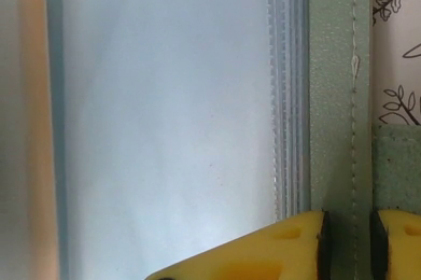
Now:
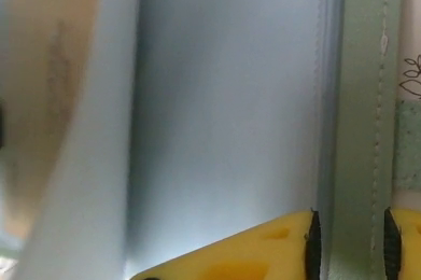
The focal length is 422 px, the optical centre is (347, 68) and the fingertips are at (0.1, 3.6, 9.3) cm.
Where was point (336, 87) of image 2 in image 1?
[304, 114]
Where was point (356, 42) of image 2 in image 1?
[325, 64]
